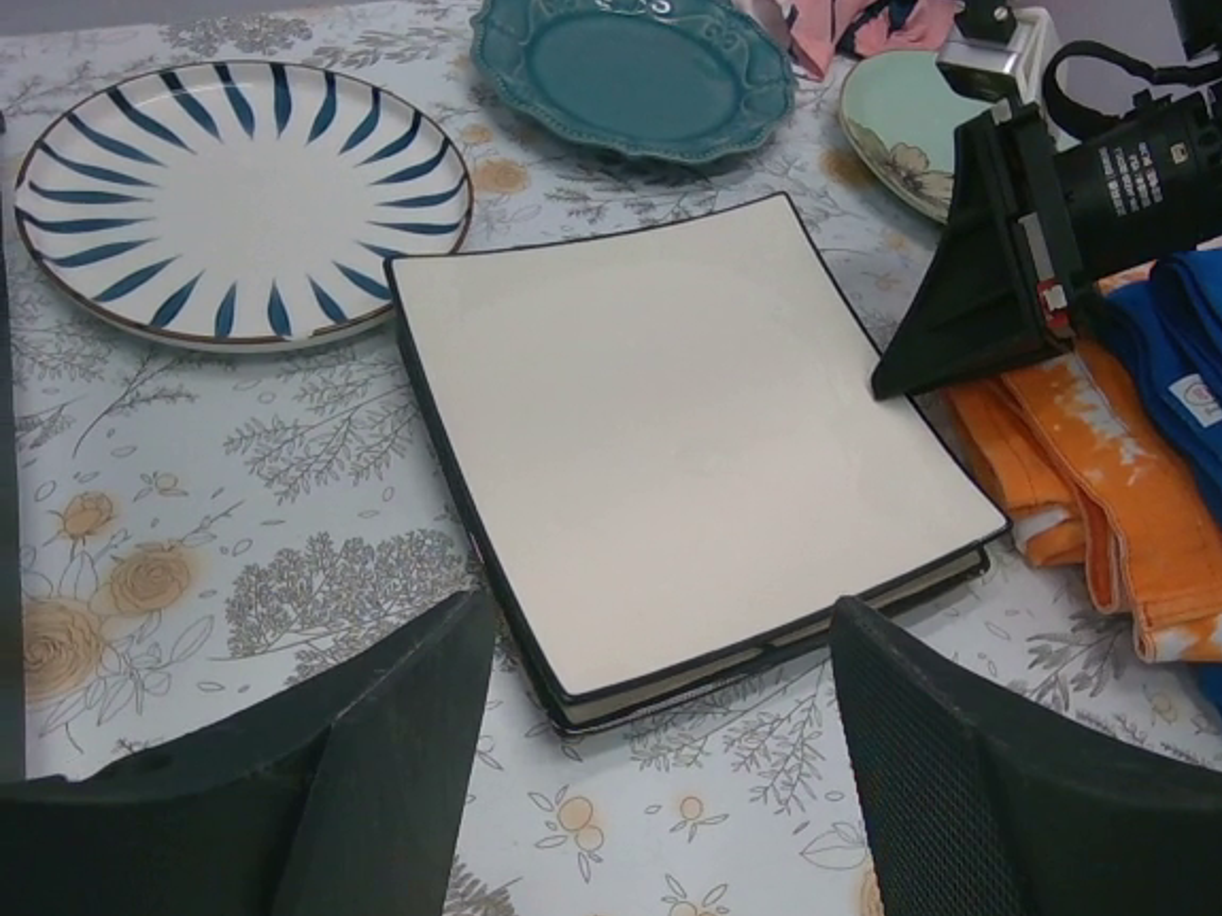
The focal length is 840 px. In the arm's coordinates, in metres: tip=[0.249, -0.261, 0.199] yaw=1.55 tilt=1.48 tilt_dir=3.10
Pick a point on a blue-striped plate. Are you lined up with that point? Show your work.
Blue-striped plate: at (219, 207)
Where the gripper would land if lowered straight down: (547, 840)
Gap right in the image: about -0.187 m
Gap up in the image: about 0.280 m
Image right, in the arm's axes = (cos(yaw), sin(yaw)) = (cos(1.55), sin(1.55)) = (0.021, 1.000)
Image up, in the arm's axes = (-sin(yaw), cos(yaw)) = (-1.000, 0.021)
Move = gap right * image right + gap up * image up = -0.187 * (0.021, 1.000) + 0.280 * (-1.000, 0.021) = (-0.284, -0.181) m
Goal = tip + move = (0.249, -0.261) + (-0.284, -0.181) = (-0.035, -0.442) m
Length of the move = sqrt((-0.284)^2 + (-0.181)^2) = 0.337 m
Lined up (within 0.02 m)? 0.337 >= 0.02, so no
